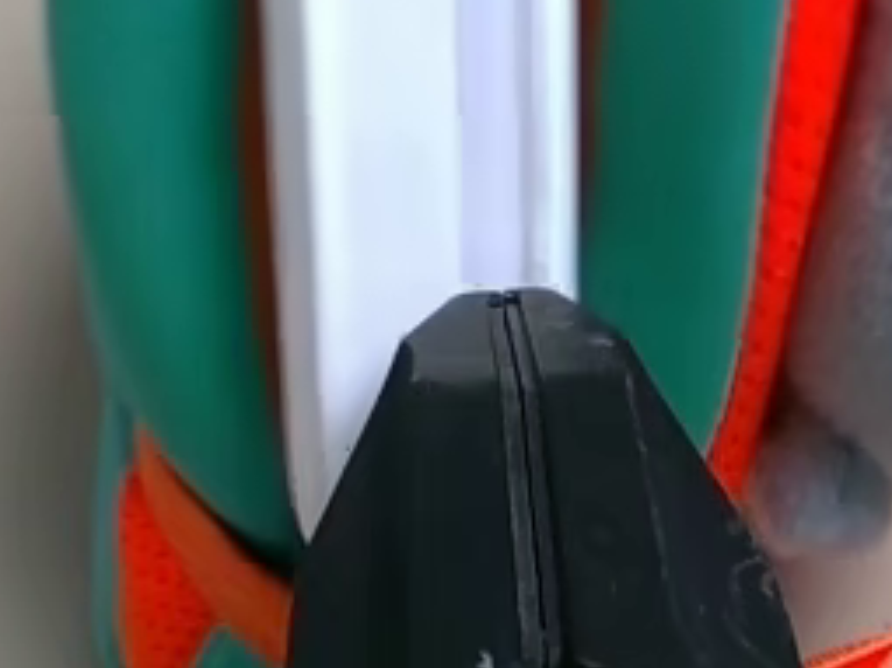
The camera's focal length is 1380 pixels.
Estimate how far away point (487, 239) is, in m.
0.135
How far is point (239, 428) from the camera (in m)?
0.152
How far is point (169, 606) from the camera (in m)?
0.183
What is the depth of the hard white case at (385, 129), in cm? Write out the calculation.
Physical span ≈ 3.1 cm
Edge pixels: (265, 134), (580, 122)
Span in the image = √((580 − 265)² + (134 − 122)²) = 315 px
Depth = focal length × physical span / span in the image = 1380 × 3.1 / 315 = 13.6 cm
